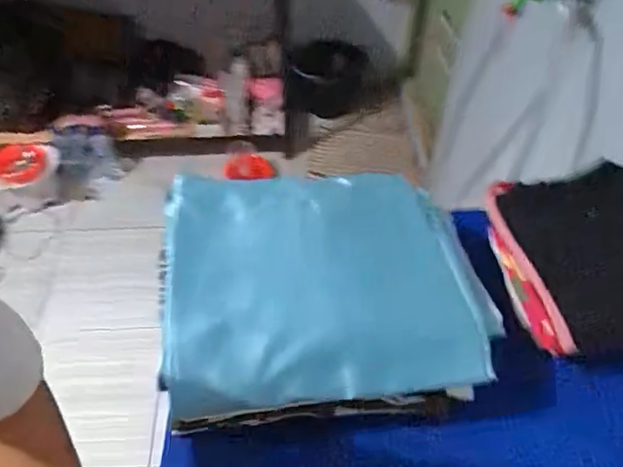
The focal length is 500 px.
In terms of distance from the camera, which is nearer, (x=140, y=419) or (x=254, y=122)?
(x=140, y=419)

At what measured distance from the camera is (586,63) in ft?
3.31

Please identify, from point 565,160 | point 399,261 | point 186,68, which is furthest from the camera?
point 186,68

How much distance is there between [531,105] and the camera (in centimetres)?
113.1

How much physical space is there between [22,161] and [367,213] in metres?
1.65

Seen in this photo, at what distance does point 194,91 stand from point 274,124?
0.32 meters

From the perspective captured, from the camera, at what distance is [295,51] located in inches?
76.57

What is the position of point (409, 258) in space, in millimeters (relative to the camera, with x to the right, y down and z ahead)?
(113, 29, 579)

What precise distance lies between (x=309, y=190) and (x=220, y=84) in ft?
4.82

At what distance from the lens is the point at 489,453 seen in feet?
1.90

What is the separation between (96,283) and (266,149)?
0.88m

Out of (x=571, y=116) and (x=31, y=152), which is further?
(x=31, y=152)

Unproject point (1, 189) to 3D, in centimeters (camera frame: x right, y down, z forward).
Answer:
(-104.3, -14.8, 169.3)

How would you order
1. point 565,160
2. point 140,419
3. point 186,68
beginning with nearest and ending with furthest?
point 565,160 → point 140,419 → point 186,68

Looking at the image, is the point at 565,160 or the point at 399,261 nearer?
the point at 399,261

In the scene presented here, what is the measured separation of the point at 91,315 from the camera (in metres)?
1.58

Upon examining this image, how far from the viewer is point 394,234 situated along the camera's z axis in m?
0.59

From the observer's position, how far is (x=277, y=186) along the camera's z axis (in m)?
0.60

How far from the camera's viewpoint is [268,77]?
2.05 metres

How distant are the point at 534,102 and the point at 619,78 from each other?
309 mm

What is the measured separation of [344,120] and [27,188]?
4.119ft

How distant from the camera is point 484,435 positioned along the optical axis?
586mm

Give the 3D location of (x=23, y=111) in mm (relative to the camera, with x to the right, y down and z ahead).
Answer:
(-1012, -430, 1766)
